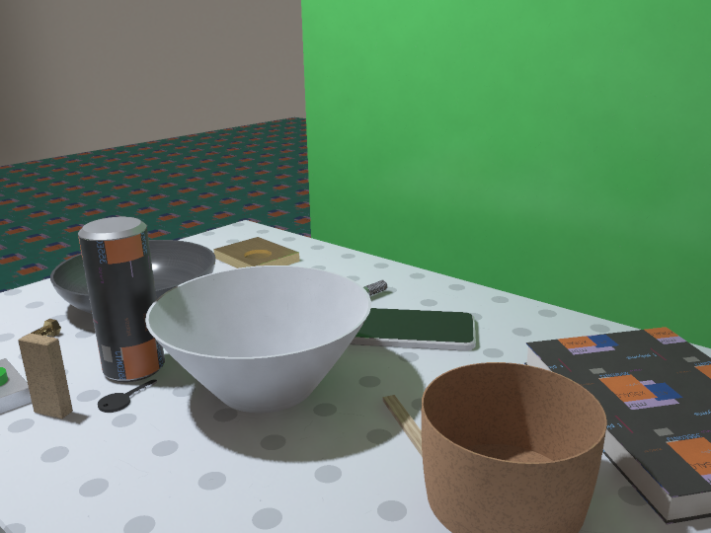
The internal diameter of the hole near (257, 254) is 3.5cm.
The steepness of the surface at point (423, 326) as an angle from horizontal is 0°.
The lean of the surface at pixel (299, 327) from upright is 34°.
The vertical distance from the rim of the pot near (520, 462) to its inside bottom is 6.3cm.
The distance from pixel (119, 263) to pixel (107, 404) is 11.4cm.
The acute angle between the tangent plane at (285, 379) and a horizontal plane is 57°.
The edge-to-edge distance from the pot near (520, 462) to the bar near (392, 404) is 0.7cm.
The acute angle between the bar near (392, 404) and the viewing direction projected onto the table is 19°.
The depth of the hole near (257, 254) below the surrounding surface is 0.5cm.
